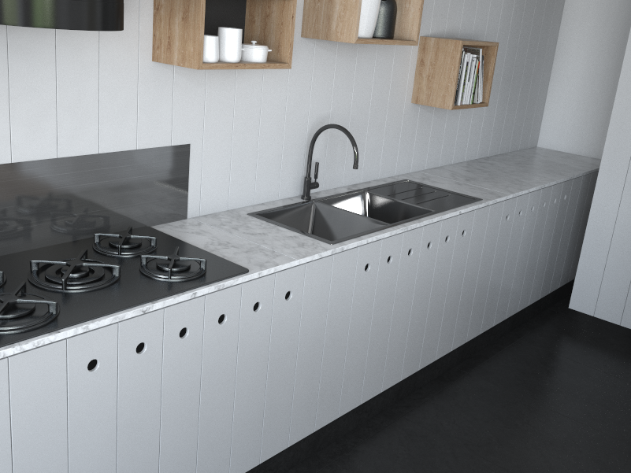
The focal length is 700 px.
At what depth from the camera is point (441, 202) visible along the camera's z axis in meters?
3.32

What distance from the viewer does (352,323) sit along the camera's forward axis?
276 cm

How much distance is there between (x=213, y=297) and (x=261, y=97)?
1.05m

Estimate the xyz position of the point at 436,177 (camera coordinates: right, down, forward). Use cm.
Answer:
(66, -32, 383)

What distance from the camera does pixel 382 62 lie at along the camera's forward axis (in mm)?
3405

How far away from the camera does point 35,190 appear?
2.18 metres

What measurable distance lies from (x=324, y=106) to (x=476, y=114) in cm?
149

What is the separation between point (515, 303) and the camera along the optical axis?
13.3 feet

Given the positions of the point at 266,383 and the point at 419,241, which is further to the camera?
the point at 419,241

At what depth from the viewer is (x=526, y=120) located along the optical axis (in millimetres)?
4870

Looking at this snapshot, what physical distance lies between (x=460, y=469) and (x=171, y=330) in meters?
1.45

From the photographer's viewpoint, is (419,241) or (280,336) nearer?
(280,336)

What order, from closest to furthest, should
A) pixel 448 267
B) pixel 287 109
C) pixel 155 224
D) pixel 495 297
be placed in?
pixel 155 224, pixel 287 109, pixel 448 267, pixel 495 297

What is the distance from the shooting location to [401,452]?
2898mm

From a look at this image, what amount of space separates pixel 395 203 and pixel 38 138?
67.1 inches

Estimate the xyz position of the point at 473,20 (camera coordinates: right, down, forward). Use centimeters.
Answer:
(89, -123, 396)

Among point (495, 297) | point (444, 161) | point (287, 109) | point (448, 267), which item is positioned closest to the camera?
point (287, 109)

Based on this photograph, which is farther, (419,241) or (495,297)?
(495,297)

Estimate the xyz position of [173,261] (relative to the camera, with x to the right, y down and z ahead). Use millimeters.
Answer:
(-437, 78, 2134)

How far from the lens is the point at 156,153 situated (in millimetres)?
2506

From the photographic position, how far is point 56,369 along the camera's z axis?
175 cm

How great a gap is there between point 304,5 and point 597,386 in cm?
239

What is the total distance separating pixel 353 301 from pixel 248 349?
0.57 m
